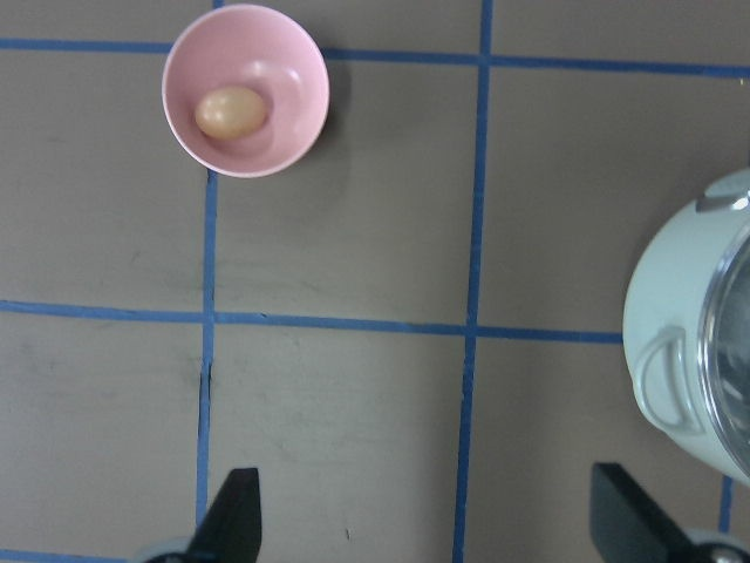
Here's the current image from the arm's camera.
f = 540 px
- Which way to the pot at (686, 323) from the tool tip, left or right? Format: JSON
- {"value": "right"}
